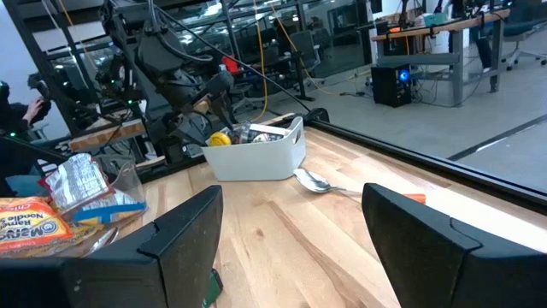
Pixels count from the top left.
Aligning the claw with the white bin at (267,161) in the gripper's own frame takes 2.1 cm left and 13.7 cm down.
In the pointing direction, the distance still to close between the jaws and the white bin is 37.7 cm.
